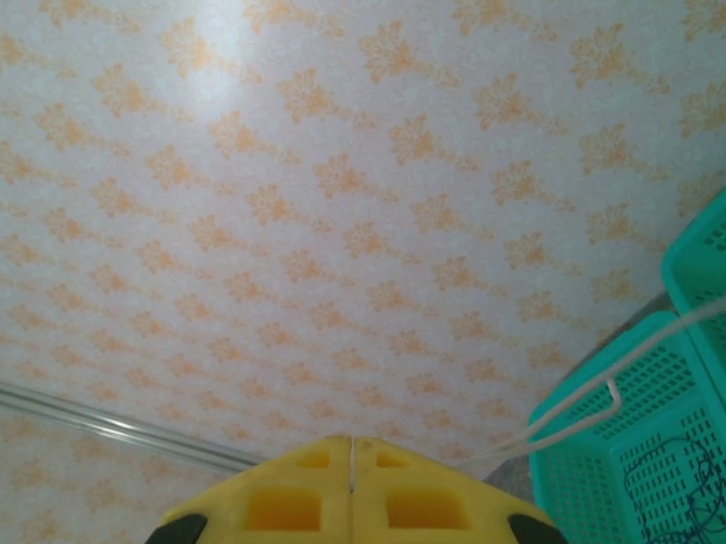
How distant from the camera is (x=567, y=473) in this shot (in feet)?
2.009

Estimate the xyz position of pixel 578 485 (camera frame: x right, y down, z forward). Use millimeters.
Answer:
(268, 265, 604)

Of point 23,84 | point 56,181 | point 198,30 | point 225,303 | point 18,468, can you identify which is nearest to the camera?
point 198,30

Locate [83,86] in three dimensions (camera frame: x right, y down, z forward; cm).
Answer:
(-29.9, -19.8, 51.5)

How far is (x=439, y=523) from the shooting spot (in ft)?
0.240

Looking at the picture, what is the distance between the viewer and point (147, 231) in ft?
2.059

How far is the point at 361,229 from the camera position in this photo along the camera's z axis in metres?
0.597

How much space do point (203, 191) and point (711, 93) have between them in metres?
0.539

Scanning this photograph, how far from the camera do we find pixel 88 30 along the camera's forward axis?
1.569ft

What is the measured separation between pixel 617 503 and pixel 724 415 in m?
0.247

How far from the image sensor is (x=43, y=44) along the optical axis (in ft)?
1.607

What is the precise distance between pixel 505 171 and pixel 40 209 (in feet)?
1.892

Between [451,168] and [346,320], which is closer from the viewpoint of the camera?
[451,168]

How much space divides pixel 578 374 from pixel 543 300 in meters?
0.100

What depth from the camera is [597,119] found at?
48.8 cm

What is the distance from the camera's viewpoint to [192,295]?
691mm

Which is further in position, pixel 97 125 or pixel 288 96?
pixel 97 125

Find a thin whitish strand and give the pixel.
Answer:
[608, 393]
